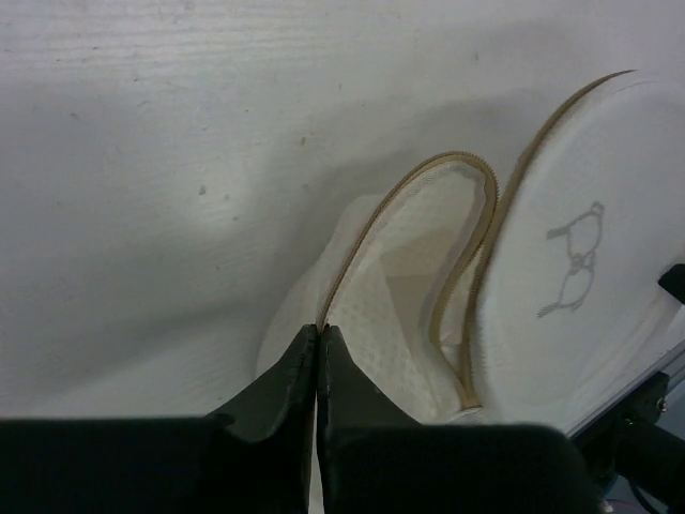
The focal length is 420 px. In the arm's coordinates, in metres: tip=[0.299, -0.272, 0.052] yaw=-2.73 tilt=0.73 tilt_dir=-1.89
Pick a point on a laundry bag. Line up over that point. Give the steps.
Laundry bag: pixel (486, 307)
Where the gripper would land: (280, 290)
Offset right in the picture ≈ 0.064 m
Offset up in the picture ≈ -0.001 m
Picture right, in the arm's axes = (cos(yaw), sin(yaw)) = (cos(-2.73), sin(-2.73)) = (-0.916, -0.400)
Picture up, in the arm's axes = (-sin(yaw), cos(yaw)) = (0.400, -0.916)
Move = offset right × picture right + offset up × picture up = 0.064 × (-0.916, -0.400) + (-0.001) × (0.400, -0.916) = (-0.059, -0.025) m
New position = tip + move = (0.299, -0.272) + (-0.059, -0.025) = (0.240, -0.297) m
Length of the move = √((-0.059)² + (-0.025)²) = 0.064 m
Lined up before the move (within 0.02 m)? 0.064 ≥ 0.02, so no
